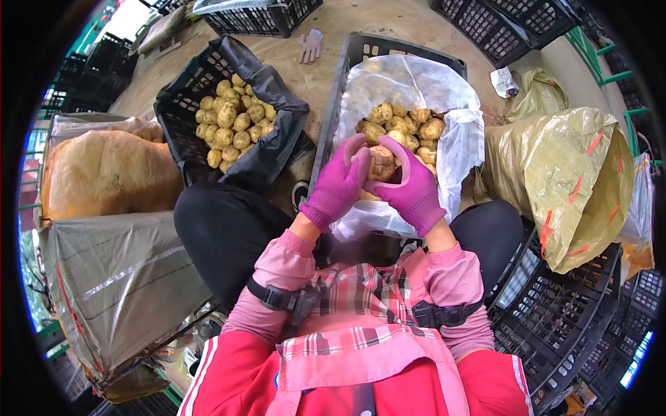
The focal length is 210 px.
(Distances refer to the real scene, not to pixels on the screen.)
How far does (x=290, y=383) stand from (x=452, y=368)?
0.585 ft

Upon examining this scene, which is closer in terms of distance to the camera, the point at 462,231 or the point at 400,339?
the point at 400,339

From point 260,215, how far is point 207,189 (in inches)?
4.21

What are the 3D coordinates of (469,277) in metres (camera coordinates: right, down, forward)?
(0.193, 0.080, 0.277)

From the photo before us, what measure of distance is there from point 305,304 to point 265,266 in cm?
8.7

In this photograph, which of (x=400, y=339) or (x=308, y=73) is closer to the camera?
(x=400, y=339)

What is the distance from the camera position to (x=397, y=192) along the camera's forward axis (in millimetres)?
296

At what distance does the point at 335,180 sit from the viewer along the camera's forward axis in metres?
0.302

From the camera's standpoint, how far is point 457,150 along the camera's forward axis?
433mm

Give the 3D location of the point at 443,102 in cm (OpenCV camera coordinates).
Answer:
(26.4, -31.8, 44.3)

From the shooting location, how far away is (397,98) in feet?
1.560

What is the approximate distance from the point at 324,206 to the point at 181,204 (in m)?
0.233

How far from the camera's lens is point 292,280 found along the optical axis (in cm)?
30.6

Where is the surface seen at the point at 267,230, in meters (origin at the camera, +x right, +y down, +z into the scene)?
(-0.132, 0.012, 0.357)

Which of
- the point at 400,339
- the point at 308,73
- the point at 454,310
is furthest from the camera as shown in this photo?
the point at 308,73

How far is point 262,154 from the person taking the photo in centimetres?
44.6

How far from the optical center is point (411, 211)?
0.292 m

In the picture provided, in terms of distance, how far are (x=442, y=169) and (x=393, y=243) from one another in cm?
31.0

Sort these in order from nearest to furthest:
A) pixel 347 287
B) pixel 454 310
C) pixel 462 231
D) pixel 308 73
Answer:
pixel 454 310, pixel 462 231, pixel 347 287, pixel 308 73

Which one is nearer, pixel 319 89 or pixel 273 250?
pixel 273 250

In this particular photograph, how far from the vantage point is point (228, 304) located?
33.2 cm

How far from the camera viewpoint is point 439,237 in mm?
290

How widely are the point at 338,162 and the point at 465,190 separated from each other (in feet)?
2.037
